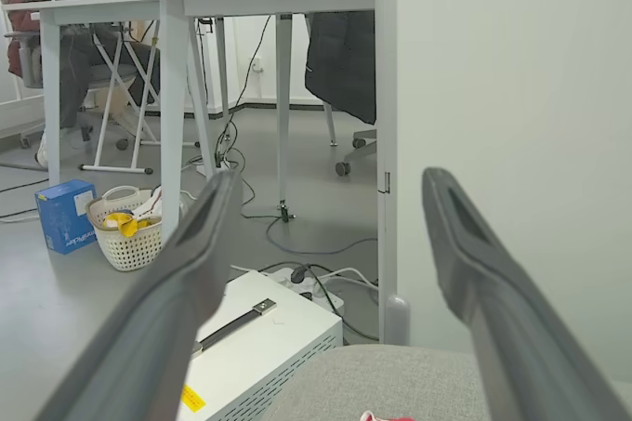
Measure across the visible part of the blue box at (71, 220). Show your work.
Real size ≈ 18.9 cm
Edges: (62, 183), (78, 247)
Size in the image = √((78 - 62)² + (247 - 183)²) = 66 px
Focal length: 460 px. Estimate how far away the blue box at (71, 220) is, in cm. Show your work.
Depth = focal length × real size / size in the image = 460 × 18.9 / 66 = 131.7 cm
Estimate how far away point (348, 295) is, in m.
1.06
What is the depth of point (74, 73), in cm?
184.7
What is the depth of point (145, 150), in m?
2.18
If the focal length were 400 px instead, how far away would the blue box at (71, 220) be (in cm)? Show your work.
Depth = focal length × real size / size in the image = 400 × 18.9 / 66 = 114.5 cm
